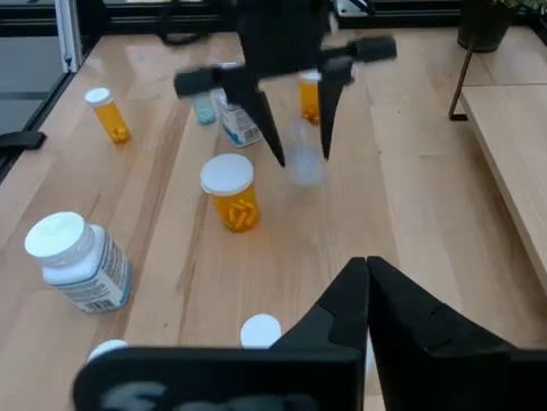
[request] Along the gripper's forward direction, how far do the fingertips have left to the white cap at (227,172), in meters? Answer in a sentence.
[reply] Depth-wise, along the approach, the white cap at (227,172) lies in front of the fingers by 0.214 meters.
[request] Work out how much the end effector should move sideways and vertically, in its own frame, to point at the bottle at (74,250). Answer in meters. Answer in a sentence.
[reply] The alignment correction needed for the bottle at (74,250) in gripper coordinates is 0.192 meters to the left and 0.065 meters down.
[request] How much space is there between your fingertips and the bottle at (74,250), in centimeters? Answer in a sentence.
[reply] Right now, the bottle at (74,250) is 24.3 centimeters from the gripper tips.
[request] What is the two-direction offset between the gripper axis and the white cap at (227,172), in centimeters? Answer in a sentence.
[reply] The in-plane displacement from the gripper axis to the white cap at (227,172) amounts to 9.9 centimeters to the left and 2.9 centimeters down.
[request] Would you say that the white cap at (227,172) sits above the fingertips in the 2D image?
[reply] Yes.
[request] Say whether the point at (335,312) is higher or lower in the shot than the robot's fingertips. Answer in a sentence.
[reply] In the shot, the point at (335,312) appears lower than the robot's fingertips.
